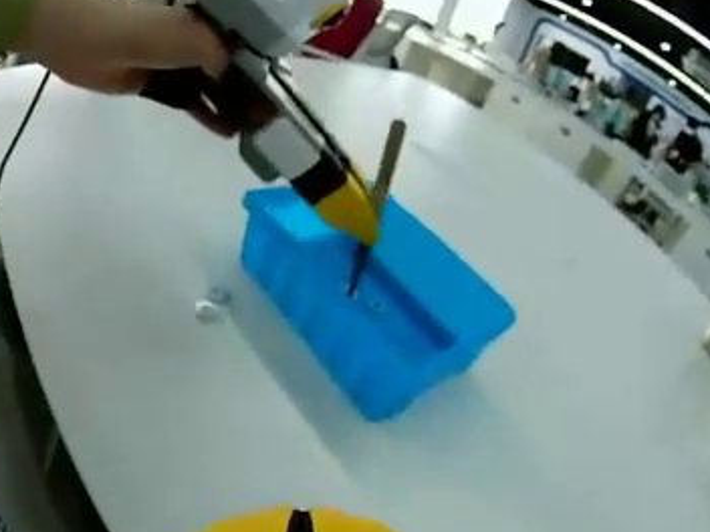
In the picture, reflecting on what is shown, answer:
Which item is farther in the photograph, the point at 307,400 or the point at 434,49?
the point at 434,49

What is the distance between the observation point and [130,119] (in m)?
0.418

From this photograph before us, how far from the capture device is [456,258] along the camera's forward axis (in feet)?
1.070

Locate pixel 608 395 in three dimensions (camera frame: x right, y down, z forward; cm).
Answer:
(23.9, 11.3, 33.2)

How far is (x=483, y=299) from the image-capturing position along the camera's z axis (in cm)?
30.7

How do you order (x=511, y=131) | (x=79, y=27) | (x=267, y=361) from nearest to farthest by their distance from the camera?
(x=79, y=27)
(x=267, y=361)
(x=511, y=131)

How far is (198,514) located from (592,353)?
377mm

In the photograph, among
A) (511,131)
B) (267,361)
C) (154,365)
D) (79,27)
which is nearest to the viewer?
(79,27)

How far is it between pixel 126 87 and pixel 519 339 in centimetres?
34.6

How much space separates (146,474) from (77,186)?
10.15 inches

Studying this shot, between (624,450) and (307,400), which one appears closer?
(307,400)

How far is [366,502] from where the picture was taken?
0.191m

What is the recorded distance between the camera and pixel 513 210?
0.580m

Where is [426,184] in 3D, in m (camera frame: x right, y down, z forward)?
(0.091, -0.103, 0.526)

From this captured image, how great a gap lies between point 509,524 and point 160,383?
0.215 m

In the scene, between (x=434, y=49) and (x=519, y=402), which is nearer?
(x=519, y=402)

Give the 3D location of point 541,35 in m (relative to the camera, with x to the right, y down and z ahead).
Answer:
(2.581, -3.093, 4.716)

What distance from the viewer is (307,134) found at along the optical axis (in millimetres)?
214

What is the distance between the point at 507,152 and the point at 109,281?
81.5cm

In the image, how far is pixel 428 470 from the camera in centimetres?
21.8

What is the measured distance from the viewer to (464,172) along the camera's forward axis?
24.69 inches

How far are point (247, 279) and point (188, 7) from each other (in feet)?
0.593

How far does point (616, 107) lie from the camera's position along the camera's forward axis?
395.1 centimetres
